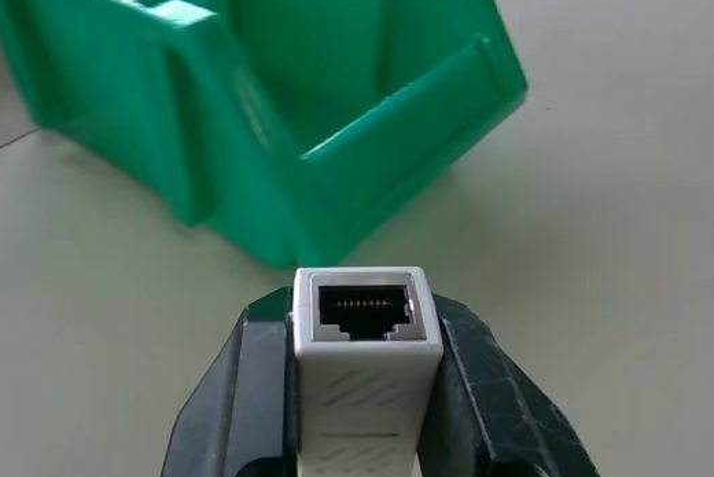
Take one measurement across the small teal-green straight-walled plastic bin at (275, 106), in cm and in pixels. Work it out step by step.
Physical size ≈ 17.9 cm
Opposite edges: (29, 106), (515, 106)
Size in the image = 515 - 29 = 486 px
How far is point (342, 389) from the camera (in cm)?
7.5
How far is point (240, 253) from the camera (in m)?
0.167
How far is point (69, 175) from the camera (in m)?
0.193
